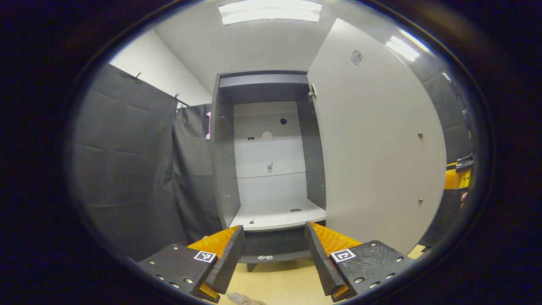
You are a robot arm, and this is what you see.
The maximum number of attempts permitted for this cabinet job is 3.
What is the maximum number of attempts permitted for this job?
The maximum is 3 attempts.

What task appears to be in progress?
The gripper appears to be opening or closing the cabinet door, or reaching into the cabinet.

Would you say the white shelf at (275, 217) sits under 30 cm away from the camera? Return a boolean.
False

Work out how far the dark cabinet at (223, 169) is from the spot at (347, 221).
distance from the dark cabinet at (223, 169) to the spot at (347, 221) is roughly 43.7 cm

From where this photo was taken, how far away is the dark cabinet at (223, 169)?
The distance from the camera to the dark cabinet at (223, 169) is 44.9 cm.

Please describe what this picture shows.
A fisheye view shows a two-fingered gripper with black and orange parts in front of a grey cabinet with its door open, with dark curtains to the left.

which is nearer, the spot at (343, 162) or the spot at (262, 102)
Of the spot at (343, 162) and the spot at (262, 102), the shallower in depth is the spot at (343, 162).

